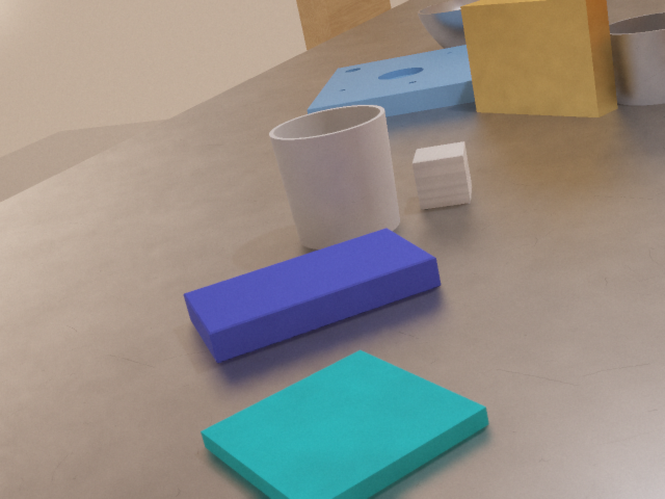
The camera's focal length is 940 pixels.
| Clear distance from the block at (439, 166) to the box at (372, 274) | 0.070m |
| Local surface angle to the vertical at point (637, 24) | 1° |
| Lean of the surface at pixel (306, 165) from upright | 3° |
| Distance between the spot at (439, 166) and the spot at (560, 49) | 0.196m |
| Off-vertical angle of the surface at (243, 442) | 90° |
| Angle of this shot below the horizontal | 20° |
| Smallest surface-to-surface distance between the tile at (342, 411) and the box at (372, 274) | 0.050m |
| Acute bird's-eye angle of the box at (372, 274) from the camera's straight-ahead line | 74° |
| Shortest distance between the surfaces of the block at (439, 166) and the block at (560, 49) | 0.155m |
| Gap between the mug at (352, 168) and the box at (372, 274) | 0.029m |
